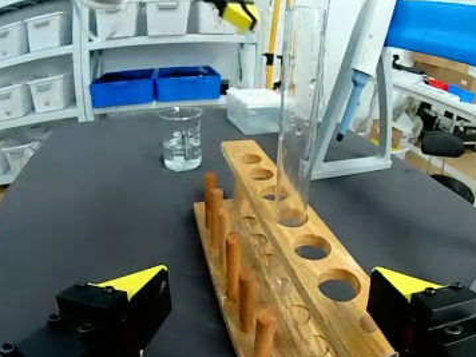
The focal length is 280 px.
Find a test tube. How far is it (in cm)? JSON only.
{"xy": [302, 56], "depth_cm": 13.1}
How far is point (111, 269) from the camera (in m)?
0.221
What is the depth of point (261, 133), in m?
0.567
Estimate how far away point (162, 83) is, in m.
1.561
